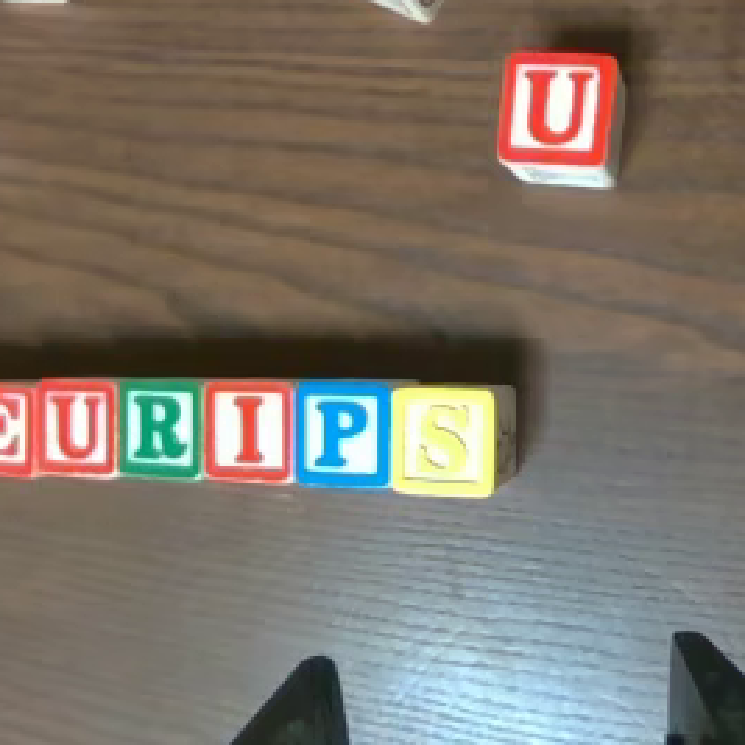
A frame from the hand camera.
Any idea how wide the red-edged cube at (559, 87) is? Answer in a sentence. To grasp the red-edged cube at (559, 87), the gripper must open about 1.3 in.
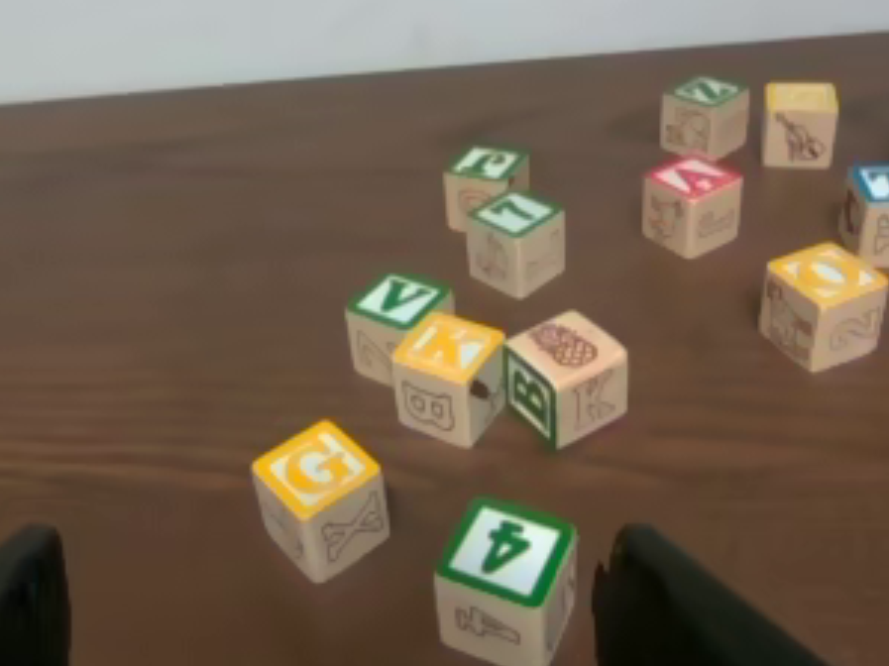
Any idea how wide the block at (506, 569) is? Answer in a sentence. To grasp the block at (506, 569), the gripper must open about 1.5 in.
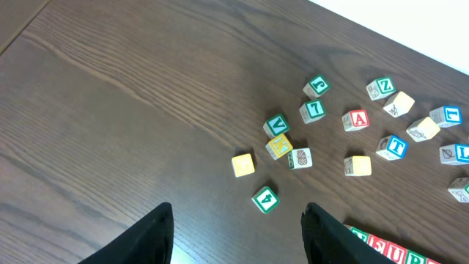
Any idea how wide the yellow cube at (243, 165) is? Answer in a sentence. To grasp the yellow cube at (243, 165), the gripper must open about 1.3 in.
